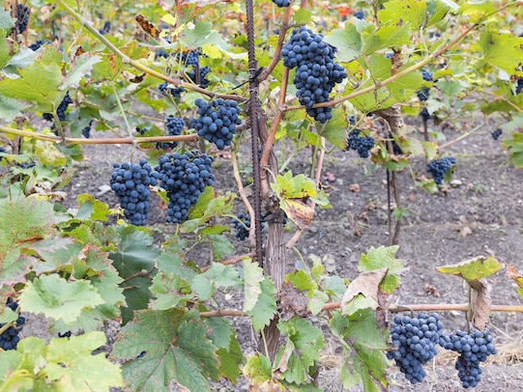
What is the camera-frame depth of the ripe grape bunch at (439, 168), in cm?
393.6
